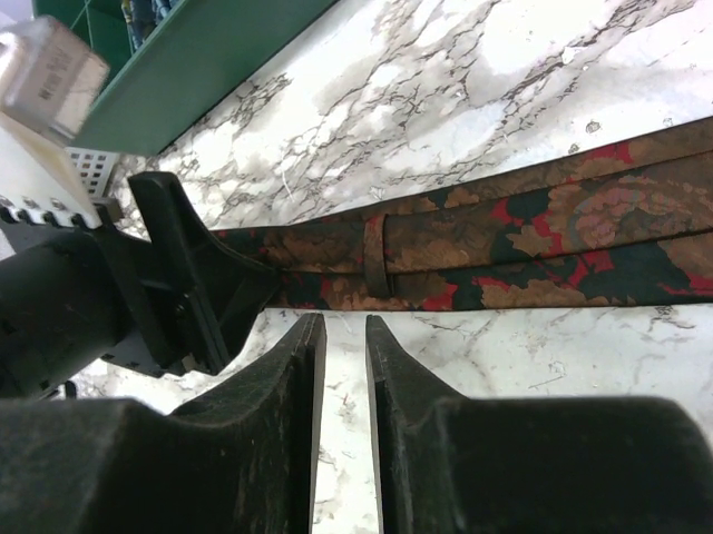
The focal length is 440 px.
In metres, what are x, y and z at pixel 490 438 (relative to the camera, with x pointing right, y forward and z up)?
(0.009, 0.031, -0.012)

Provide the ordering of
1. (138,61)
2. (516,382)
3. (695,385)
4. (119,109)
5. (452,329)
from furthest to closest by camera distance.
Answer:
(119,109) > (138,61) > (452,329) > (516,382) > (695,385)

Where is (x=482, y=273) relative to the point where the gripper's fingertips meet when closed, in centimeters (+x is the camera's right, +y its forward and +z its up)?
(6.7, 6.9, 1.8)

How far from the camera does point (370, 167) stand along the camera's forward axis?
272mm

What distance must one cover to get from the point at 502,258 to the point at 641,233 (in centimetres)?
5.8

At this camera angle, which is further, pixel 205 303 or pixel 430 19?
pixel 430 19

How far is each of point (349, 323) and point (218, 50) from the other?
20.7 centimetres

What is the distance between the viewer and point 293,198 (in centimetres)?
31.2

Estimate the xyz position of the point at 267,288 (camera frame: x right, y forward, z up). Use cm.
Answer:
(-5.7, 27.1, -1.1)

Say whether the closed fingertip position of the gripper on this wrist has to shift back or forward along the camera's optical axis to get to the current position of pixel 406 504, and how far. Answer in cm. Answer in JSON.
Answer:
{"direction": "back", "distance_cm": 10.6}

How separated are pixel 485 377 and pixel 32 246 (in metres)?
0.222

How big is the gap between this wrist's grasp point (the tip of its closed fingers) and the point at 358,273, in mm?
112

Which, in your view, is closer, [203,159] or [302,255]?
[302,255]

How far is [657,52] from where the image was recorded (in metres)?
0.183

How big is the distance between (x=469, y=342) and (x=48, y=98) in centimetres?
21.3

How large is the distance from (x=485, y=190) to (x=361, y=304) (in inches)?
3.83

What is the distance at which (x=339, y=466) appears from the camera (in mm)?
288

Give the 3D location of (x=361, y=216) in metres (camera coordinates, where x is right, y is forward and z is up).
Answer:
(0.001, 0.266, 0.033)

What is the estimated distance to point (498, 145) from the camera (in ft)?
0.735

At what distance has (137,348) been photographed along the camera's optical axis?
20.1cm

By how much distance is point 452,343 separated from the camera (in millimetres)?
239

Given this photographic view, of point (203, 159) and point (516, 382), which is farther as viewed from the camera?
point (203, 159)

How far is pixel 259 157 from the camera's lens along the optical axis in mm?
334

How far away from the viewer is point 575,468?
0.030 metres

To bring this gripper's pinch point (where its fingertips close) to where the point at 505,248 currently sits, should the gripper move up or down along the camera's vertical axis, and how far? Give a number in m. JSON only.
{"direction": "up", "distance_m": 0.030}

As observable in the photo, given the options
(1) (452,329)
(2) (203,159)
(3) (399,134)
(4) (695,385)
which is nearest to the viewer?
(4) (695,385)

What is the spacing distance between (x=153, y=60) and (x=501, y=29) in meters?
0.221
